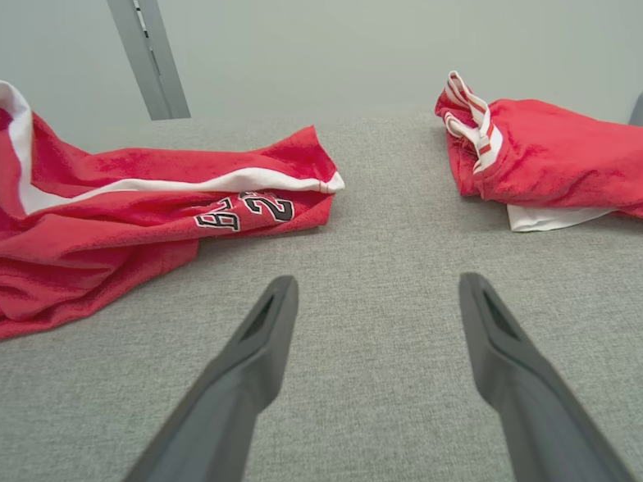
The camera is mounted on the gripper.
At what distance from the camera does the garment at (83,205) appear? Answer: I'd say 23.2cm.
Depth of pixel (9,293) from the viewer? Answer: Roughly 21.6cm.
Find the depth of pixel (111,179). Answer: Its depth is about 27.4cm.
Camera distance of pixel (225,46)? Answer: Looks like 72.8cm.
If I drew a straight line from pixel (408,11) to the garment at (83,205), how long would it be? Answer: Best guess: 67.0cm.
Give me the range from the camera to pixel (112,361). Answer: I'd say 20.3cm.
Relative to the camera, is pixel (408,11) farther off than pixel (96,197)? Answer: Yes.
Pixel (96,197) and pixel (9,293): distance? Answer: Somewhere around 6.4cm.
